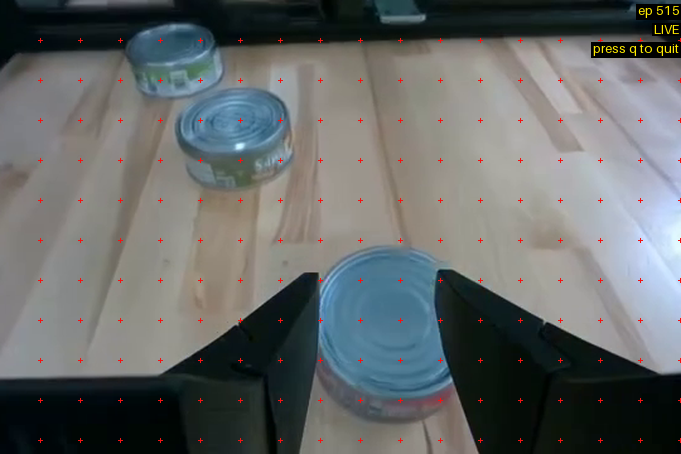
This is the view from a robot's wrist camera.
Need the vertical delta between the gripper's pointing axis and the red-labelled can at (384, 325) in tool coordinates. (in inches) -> 2.4 in down
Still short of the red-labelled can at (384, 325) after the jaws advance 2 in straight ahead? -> yes
